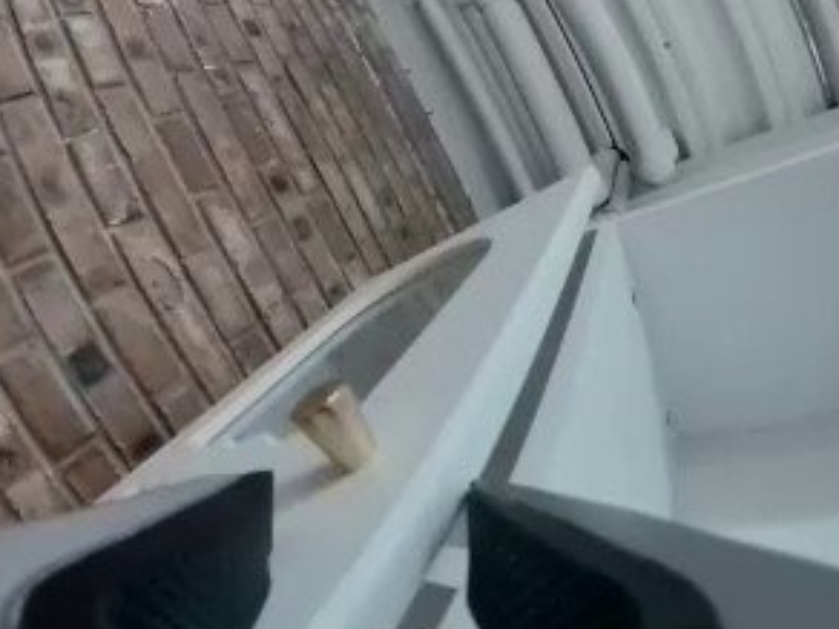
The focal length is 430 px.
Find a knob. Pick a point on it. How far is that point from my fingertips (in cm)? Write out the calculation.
Where the fingertips would meet: pixel (347, 478), depth ≈ 10.7 cm
Knob: pixel (331, 432), depth ≈ 10.9 cm
Forward = object depth - fingertip depth = 10.9 - 10.7 = 0.2 cm
Right of the fingertips ≈ -0.4 cm
Down from the fingertips ≈ -1.2 cm
Straight-line distance = √(forward² + right² + down²) = √(0.2² + (-0.4)² + (-1.2)²) = 1.3 cm
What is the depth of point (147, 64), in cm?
51.7
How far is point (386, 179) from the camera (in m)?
0.83
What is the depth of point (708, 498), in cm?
29.9
